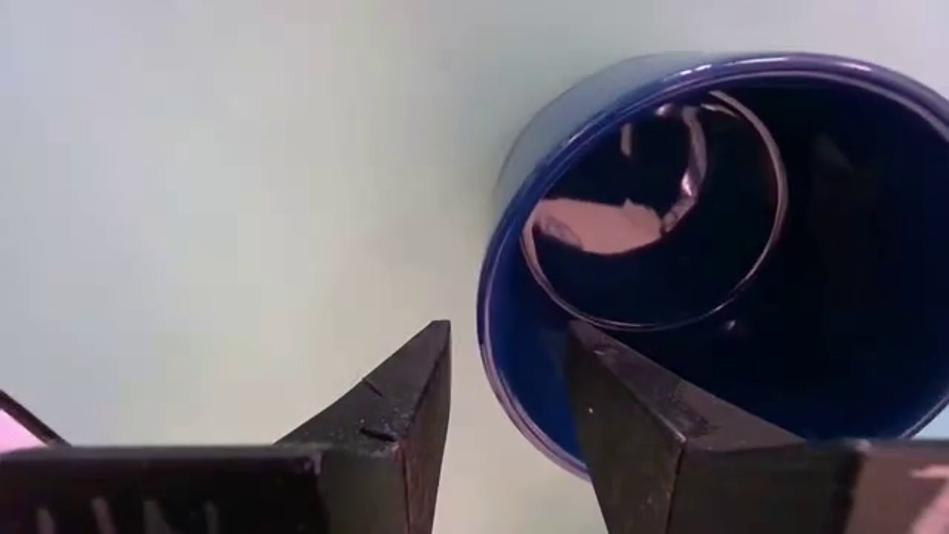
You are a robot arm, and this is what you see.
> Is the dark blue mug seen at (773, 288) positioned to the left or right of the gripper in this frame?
right
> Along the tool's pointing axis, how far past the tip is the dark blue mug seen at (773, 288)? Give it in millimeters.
54 mm
